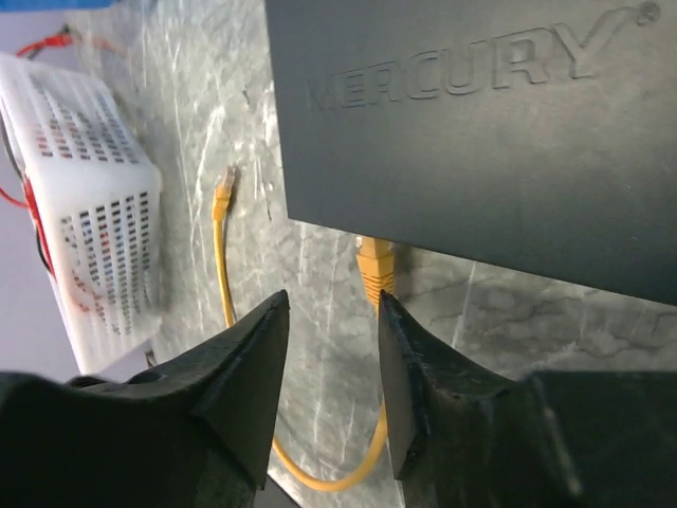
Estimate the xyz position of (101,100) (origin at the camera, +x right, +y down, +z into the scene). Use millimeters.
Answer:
(-262, -162, 438)

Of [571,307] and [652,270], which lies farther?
[571,307]

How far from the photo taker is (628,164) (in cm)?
8.2

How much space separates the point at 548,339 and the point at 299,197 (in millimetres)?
108

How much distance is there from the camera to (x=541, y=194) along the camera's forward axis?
3.85 inches

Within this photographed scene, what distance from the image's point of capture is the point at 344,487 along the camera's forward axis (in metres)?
0.242

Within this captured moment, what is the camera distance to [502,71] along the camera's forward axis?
9.7 centimetres

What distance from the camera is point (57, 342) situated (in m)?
0.651

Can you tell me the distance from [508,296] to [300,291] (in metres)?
0.135

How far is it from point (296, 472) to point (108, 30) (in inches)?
18.41

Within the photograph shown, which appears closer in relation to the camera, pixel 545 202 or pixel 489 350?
pixel 545 202

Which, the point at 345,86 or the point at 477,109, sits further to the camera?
the point at 345,86

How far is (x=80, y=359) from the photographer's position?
46.3 cm

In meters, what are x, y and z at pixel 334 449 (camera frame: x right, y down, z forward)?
(-0.008, 0.125, 0.262)

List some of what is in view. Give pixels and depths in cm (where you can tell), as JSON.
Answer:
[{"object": "white perforated basket", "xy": [101, 180], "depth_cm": 35.2}, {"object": "matte black switch", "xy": [476, 138], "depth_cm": 10.7}, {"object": "orange-yellow plug", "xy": [376, 265], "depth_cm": 16.4}, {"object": "yellow cable", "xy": [220, 265]}]

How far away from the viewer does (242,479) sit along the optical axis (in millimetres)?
88

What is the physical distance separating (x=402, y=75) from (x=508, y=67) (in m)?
0.033

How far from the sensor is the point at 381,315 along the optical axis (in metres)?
0.133
